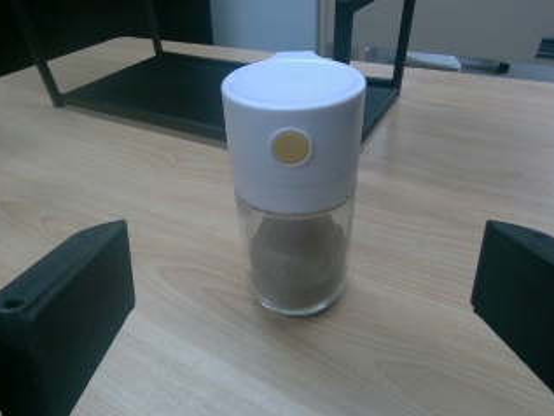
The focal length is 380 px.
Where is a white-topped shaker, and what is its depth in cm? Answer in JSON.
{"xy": [296, 180], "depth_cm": 16.6}
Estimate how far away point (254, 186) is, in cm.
17.5
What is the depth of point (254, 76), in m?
0.17
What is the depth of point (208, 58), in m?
0.65
